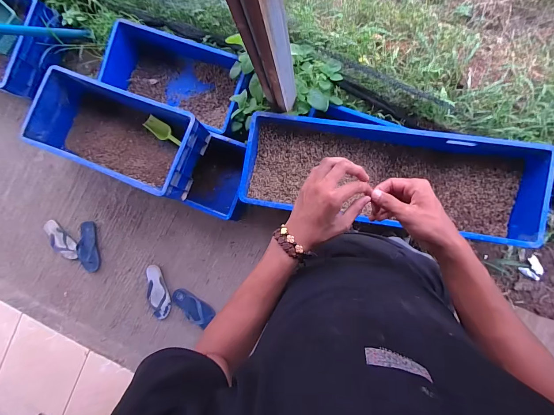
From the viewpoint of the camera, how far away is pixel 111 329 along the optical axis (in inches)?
58.90

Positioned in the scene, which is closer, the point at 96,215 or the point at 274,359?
the point at 274,359

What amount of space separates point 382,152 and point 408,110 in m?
0.291

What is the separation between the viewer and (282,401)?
0.206m

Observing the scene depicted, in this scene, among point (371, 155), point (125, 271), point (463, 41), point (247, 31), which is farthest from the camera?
point (125, 271)

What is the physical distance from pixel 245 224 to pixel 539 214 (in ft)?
3.710

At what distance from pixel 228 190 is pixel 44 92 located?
858 mm

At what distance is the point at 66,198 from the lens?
61.88 inches

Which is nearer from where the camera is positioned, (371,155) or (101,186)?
(371,155)

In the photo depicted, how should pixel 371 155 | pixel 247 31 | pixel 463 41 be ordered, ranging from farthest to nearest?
pixel 463 41
pixel 371 155
pixel 247 31

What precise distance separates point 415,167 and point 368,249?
2.460 feet

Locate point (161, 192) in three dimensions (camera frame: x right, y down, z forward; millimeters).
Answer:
(-426, -55, 1091)

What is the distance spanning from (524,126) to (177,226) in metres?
1.582

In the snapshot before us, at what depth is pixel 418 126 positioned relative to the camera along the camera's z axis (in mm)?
1299

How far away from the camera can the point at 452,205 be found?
1.114 meters

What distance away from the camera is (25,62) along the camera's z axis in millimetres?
1393

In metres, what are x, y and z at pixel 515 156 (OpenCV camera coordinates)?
(0.848, -0.183, 1.050)

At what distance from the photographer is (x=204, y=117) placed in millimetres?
1455

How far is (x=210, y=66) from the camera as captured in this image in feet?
4.700

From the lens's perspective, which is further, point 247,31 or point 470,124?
point 470,124

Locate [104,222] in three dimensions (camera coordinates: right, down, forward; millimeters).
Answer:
(-895, 77, 1530)

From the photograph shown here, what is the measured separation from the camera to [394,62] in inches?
49.94

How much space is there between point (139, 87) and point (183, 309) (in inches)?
45.63
